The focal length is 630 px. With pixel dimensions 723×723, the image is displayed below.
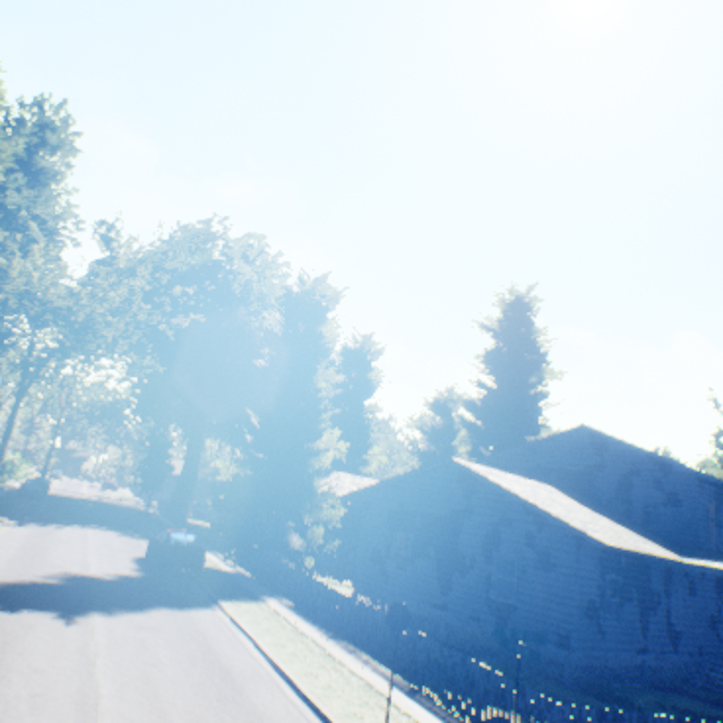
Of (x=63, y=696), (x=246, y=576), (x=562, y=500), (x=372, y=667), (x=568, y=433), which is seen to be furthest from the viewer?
(x=568, y=433)

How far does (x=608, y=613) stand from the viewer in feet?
79.4

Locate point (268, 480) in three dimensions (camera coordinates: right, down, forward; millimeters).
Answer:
(-4789, 5726, 32013)

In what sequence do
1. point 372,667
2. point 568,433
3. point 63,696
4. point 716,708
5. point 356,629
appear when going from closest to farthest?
point 63,696, point 372,667, point 356,629, point 716,708, point 568,433

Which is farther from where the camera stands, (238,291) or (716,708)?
(238,291)

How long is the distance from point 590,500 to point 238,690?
75.7 feet

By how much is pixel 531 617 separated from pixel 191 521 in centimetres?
4859

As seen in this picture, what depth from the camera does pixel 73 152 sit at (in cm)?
4102

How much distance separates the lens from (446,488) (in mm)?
26900

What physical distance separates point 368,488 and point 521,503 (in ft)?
24.5

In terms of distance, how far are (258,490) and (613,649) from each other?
52.5 ft

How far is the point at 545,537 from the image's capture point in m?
23.4

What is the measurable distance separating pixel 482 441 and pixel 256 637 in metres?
39.7

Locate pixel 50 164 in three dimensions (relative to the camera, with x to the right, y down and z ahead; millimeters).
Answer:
(-22114, -14006, 41418)

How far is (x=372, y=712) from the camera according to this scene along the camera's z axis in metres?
14.2

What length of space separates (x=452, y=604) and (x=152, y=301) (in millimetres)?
45909

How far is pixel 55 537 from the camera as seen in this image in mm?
31770

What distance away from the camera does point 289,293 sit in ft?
108

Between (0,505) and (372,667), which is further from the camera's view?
(0,505)

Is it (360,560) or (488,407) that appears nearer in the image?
(360,560)

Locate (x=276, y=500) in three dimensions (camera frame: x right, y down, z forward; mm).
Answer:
(-4398, 6683, 32123)

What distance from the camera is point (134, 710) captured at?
11.5 metres

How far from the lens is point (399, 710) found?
14751 millimetres
